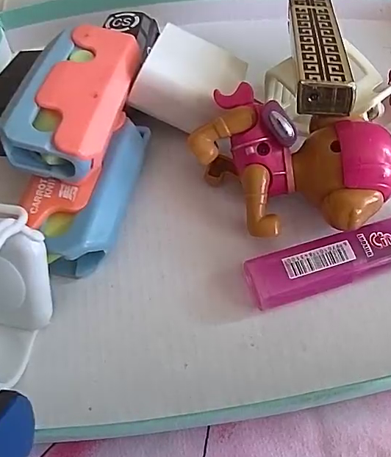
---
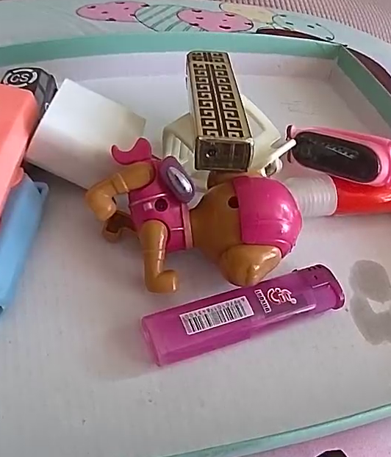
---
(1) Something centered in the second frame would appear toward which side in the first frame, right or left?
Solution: Right.
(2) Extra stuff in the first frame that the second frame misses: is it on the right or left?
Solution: Left.
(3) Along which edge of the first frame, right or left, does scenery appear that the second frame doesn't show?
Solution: Left.
